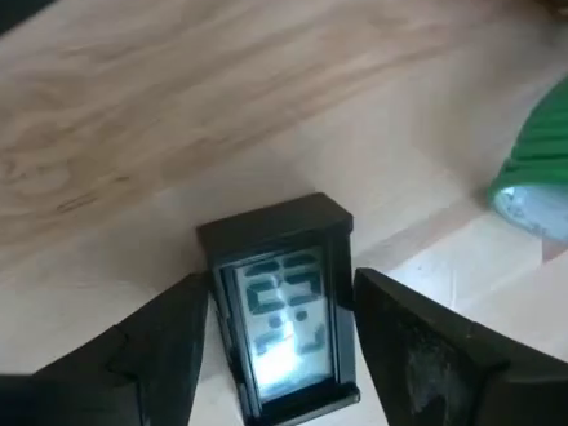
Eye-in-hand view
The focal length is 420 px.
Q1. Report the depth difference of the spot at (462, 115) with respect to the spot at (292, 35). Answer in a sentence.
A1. With the spot at (292, 35) set to zero depth, the spot at (462, 115) sits at 26 millimeters.

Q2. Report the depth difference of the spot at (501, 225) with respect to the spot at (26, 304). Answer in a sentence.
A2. With the spot at (26, 304) set to zero depth, the spot at (501, 225) sits at 48 millimeters.

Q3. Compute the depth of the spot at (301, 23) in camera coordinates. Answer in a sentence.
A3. The distance between the lens and the spot at (301, 23) is 93 millimeters.

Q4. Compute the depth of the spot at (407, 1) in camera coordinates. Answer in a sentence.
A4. From the lens, the spot at (407, 1) is about 100 millimeters away.

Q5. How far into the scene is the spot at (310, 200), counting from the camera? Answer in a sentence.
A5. Looking through the camera, the spot at (310, 200) is about 108 millimeters away.

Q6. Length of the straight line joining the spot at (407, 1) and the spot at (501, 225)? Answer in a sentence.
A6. Between the spot at (407, 1) and the spot at (501, 225), the distance is 79 millimeters.

